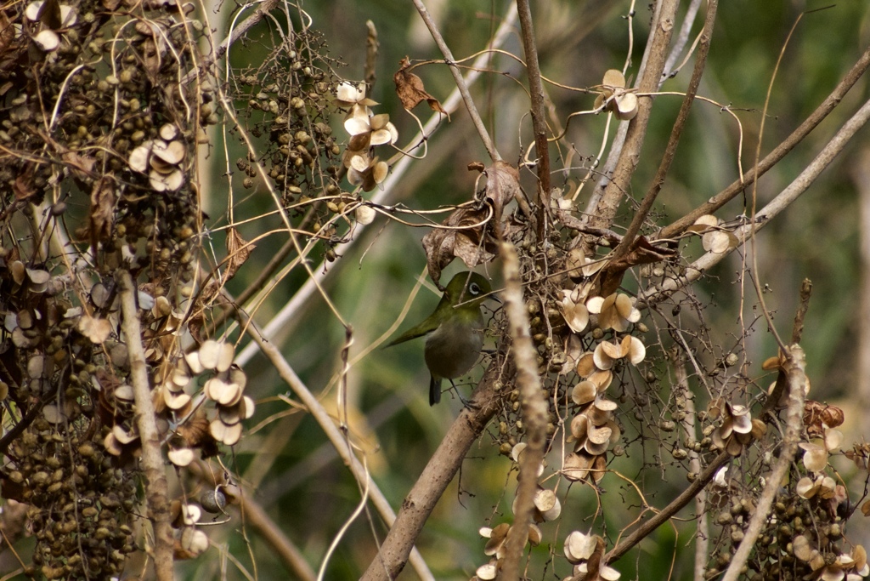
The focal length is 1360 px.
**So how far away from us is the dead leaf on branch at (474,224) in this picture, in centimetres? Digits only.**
88.9

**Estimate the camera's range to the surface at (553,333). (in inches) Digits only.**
34.1

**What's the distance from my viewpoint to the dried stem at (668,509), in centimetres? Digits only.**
84.4

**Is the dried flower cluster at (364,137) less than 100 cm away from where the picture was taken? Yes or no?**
yes

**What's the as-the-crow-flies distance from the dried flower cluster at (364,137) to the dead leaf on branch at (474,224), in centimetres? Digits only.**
9.3

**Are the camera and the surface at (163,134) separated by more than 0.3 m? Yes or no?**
yes

